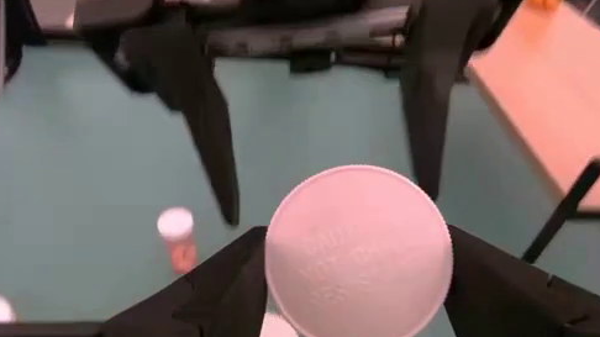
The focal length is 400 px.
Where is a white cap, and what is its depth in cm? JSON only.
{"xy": [177, 221], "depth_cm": 30.6}
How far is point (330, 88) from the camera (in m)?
0.58
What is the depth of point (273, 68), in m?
0.60
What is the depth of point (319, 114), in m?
0.53
